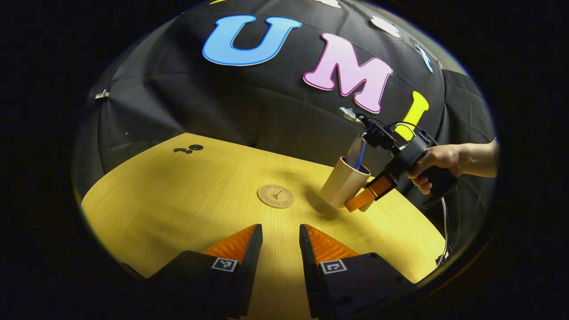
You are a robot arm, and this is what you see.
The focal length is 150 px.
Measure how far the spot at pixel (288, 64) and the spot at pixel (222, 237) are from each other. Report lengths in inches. 21.5 in
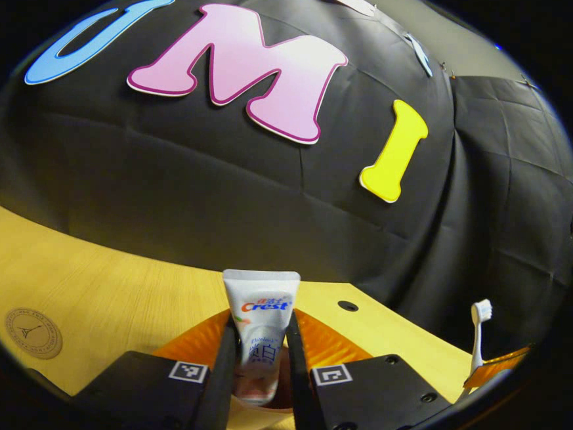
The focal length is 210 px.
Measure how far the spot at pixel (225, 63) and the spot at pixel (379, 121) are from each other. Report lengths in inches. 14.3 in
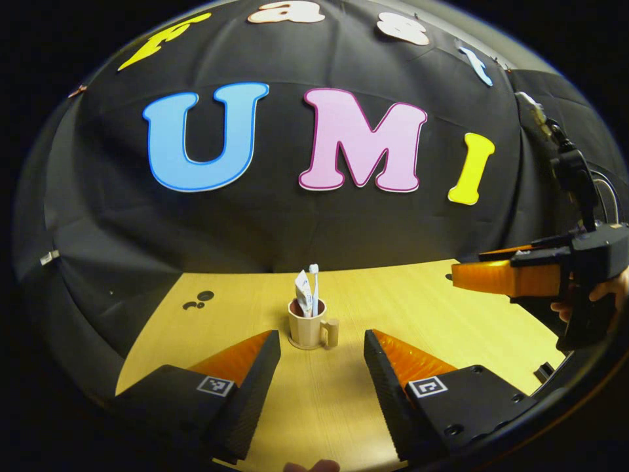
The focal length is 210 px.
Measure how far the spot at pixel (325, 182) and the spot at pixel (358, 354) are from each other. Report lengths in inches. 18.5 in
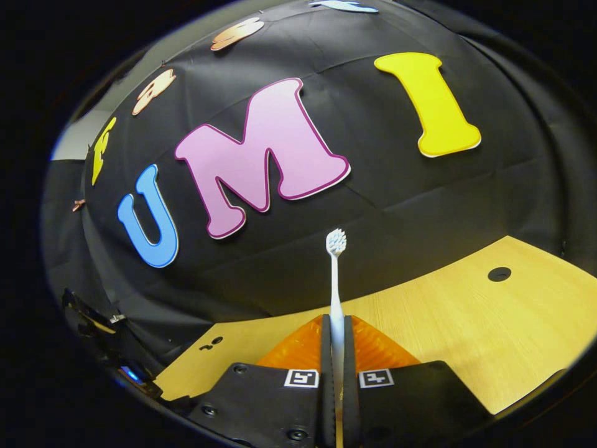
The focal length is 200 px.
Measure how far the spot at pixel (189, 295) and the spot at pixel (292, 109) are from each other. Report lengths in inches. 27.5 in
